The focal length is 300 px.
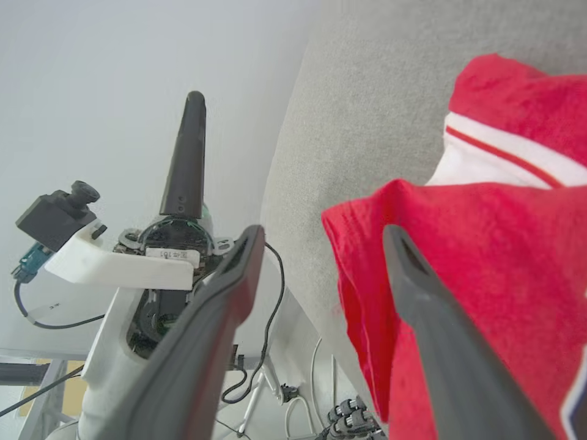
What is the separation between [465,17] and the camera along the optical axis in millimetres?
195

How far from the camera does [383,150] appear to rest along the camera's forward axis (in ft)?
0.809

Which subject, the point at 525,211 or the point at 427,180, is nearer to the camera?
the point at 525,211

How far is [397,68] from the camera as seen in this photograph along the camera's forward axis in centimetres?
25.4

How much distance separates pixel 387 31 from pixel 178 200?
0.840 feet

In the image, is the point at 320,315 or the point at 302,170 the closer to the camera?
the point at 320,315

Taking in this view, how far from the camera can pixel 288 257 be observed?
15.32 inches

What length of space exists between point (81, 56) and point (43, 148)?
208 mm

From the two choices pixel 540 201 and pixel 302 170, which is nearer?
pixel 540 201

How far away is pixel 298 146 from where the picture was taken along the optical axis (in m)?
0.436

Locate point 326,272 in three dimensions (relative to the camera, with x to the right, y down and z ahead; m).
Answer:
(0.033, 0.053, 0.303)

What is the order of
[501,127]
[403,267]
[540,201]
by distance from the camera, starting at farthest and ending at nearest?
[501,127], [540,201], [403,267]

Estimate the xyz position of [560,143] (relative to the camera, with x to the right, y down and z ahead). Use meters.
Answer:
(0.112, -0.032, 0.114)

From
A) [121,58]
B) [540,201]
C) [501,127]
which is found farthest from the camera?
[121,58]

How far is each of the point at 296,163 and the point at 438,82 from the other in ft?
0.807

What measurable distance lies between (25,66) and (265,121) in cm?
47.3

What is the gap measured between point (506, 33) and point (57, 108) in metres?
0.774

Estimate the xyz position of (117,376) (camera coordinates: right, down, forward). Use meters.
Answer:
(-0.127, 0.113, 0.224)

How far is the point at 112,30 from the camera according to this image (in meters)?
0.587

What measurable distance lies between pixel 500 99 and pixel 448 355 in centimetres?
13.3

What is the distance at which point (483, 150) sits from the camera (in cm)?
14.4

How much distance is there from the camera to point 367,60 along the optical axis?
1.013 ft

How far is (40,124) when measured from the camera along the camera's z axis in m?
0.635
